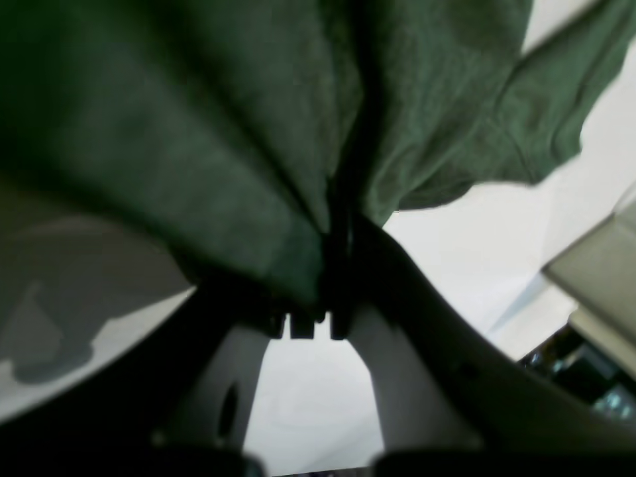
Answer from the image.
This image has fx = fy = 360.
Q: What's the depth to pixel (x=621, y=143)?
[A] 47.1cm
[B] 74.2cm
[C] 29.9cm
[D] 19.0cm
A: [C]
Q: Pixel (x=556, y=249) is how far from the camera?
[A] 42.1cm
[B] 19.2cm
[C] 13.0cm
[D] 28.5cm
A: [A]
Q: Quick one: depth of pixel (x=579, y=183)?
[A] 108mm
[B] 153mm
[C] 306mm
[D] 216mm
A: [C]
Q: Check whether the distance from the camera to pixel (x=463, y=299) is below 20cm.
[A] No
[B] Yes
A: [A]
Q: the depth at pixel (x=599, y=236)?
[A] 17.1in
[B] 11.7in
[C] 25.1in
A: [A]
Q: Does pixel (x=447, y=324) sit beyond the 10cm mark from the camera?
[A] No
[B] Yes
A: [A]
